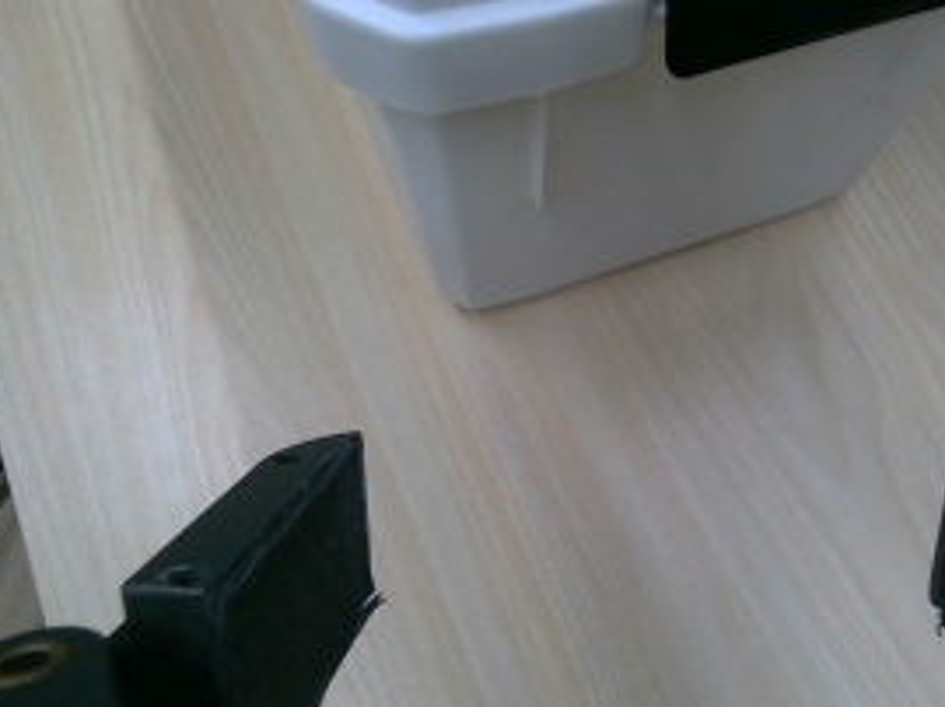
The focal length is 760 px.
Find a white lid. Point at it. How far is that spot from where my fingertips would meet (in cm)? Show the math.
Where the fingertips would meet: at (636, 478), depth ≈ 11.2 cm
White lid: at (439, 57), depth ≈ 12.7 cm
Ahead = object depth - fingertip depth = 12.7 - 11.2 = 1.5 cm
Right of the fingertips ≈ -3.2 cm
Down from the fingertips ≈ -6.9 cm
Distance = sqrt(ahead^2 + right^2 + down^2) = sqrt(1.5^2 + (-3.2)^2 + (-6.9)^2) = 7.8 cm
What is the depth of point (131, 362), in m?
0.238
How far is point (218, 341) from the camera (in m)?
0.242
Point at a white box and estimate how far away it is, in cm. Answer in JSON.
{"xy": [586, 162], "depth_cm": 18.5}
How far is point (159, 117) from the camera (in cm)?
26.3
